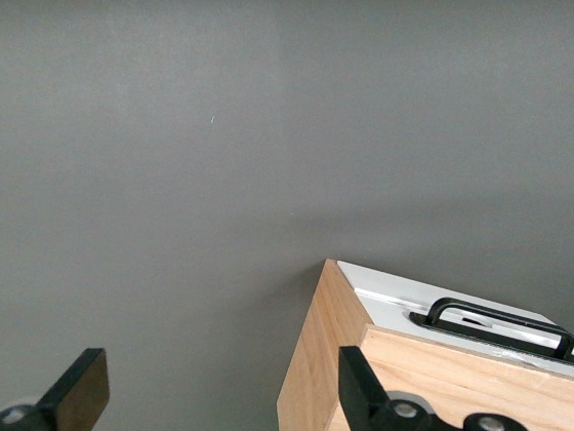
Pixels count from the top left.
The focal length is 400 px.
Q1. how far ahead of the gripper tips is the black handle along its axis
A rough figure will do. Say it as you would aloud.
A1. Two hundred fifty-seven millimetres

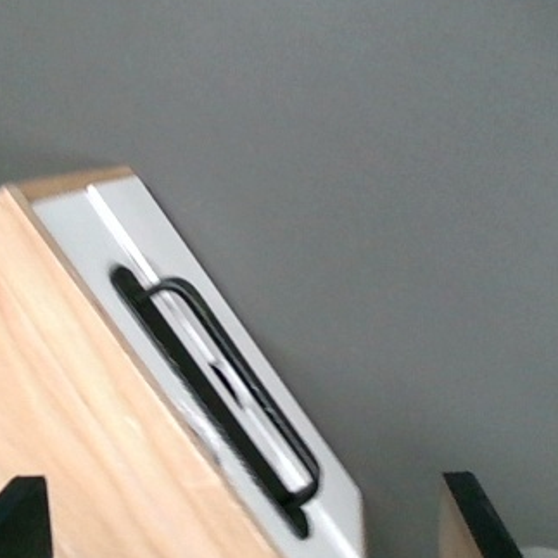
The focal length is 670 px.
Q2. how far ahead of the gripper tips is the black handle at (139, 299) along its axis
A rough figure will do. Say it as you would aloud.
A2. Two hundred thirty-two millimetres

